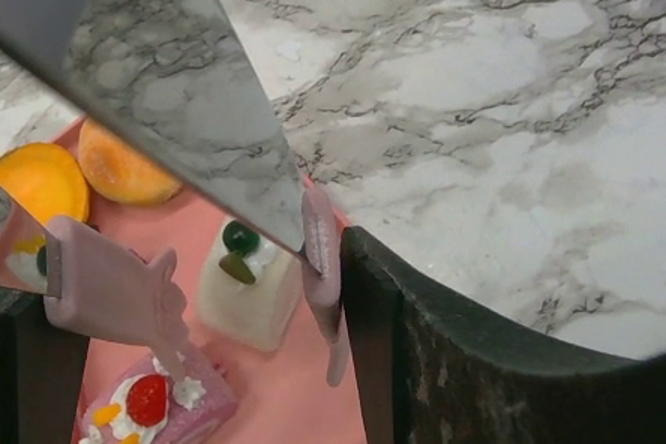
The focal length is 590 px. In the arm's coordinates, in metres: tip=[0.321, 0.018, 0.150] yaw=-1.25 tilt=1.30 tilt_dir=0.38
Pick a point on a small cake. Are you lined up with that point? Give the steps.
Small cake: at (248, 296)
Spot straight below the gripper: (224, 243)
Gap right in the image ≈ -0.014 m (measured parallel to the ground, though from here the point appears right of the landing spot)
Gap up in the image ≈ 0.006 m (measured parallel to the ground, though from here the point appears below the landing spot)
Image right, in the arm's axes = (cos(yaw), sin(yaw)) = (cos(-1.25), sin(-1.25)) = (0.315, -0.949)
Image up, in the arm's axes = (-sin(yaw), cos(yaw)) = (0.949, 0.315)
Move = gap right × image right + gap up × image up = -0.014 × (0.315, -0.949) + 0.006 × (0.949, 0.315) = (0.001, 0.015) m
Target = tip + move = (0.321, 0.018) + (0.001, 0.015) = (0.322, 0.033) m
Length of the move = √(0.001² + 0.015²) = 0.015 m
Lined up (within 0.02 m)? 0.015 < 0.02, so yes
